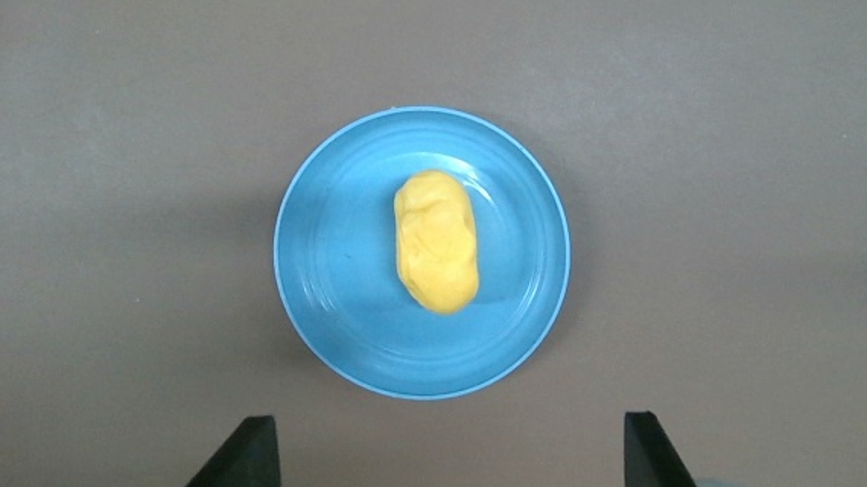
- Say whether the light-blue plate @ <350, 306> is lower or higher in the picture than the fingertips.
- In the picture, the light-blue plate @ <350, 306> appears higher than the fingertips.
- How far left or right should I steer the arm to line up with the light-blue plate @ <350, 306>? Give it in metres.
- Maybe 0.084 metres to the left.
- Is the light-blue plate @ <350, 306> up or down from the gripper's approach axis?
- Move down.
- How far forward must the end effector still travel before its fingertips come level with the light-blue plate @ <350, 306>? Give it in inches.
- It's 9.6 inches.
